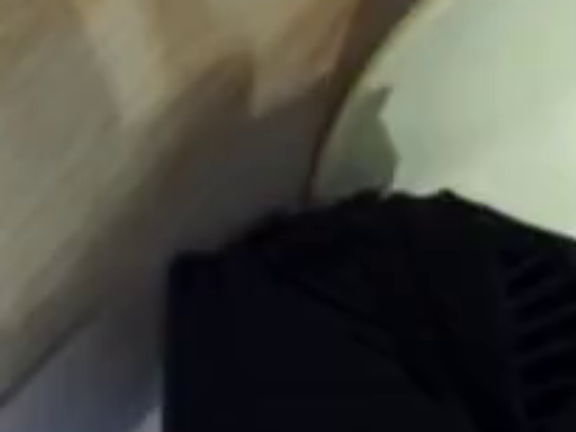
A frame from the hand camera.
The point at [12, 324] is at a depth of 0.13 metres.
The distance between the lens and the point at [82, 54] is 0.12 metres.
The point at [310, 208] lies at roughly 0.18 metres from the camera.
